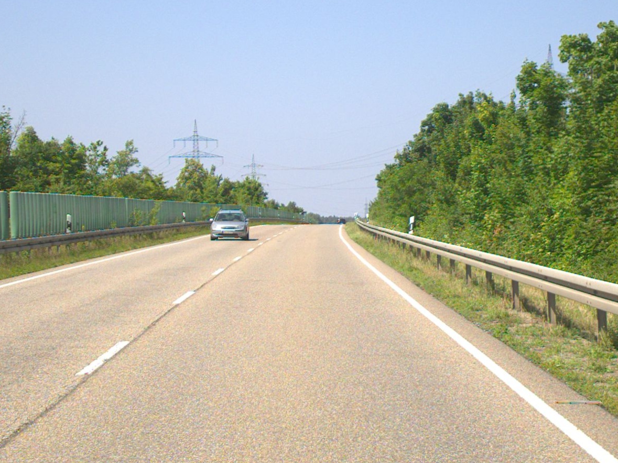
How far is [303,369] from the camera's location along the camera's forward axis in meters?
16.8

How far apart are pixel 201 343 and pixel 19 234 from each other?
25.6 m

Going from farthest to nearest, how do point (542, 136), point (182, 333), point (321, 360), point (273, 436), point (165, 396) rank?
point (542, 136) → point (182, 333) → point (321, 360) → point (165, 396) → point (273, 436)

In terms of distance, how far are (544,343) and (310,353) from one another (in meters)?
3.27

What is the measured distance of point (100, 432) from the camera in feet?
39.7

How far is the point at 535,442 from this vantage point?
11790mm

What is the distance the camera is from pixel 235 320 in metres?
23.8

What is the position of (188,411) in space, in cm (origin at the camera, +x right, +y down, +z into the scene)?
(-89, 133, 1333)

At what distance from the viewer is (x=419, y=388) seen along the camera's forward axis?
15181 mm

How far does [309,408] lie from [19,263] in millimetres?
26743

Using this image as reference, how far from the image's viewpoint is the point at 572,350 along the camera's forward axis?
1963 centimetres

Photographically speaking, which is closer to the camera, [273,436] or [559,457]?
[559,457]

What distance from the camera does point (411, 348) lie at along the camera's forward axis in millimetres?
19658

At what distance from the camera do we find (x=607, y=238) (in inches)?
1545

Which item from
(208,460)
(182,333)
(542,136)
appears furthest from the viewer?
(542,136)

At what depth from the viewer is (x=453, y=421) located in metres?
12.8

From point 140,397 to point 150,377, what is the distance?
170cm

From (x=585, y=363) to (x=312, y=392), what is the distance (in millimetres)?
4153

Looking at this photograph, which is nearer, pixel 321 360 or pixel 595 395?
pixel 595 395

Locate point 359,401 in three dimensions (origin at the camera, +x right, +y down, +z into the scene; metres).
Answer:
(0.39, 1.33, 14.06)

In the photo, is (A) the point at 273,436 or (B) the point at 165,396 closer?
(A) the point at 273,436

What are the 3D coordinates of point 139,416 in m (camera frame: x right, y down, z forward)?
(-1.21, 1.32, 12.88)

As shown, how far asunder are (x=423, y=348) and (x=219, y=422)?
728 centimetres
